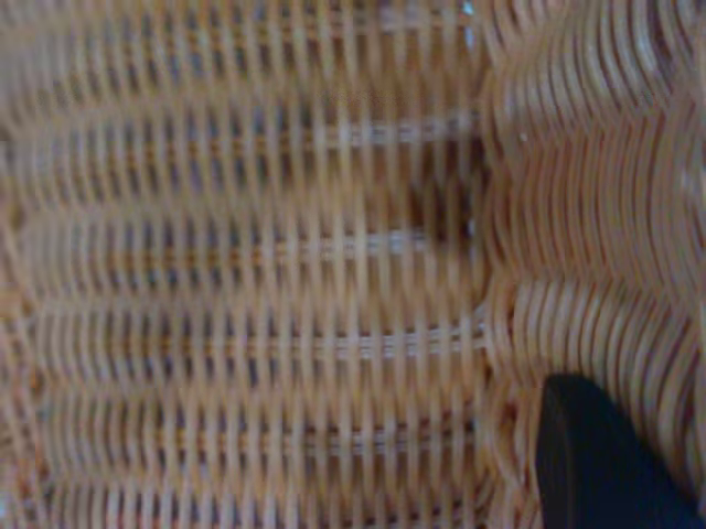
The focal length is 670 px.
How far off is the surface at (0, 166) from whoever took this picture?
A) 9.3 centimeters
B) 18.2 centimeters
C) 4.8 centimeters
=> B)
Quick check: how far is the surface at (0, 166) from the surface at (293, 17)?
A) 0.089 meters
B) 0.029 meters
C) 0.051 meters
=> A)
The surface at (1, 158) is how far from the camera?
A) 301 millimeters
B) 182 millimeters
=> B)
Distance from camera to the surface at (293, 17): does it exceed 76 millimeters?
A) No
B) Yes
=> B)
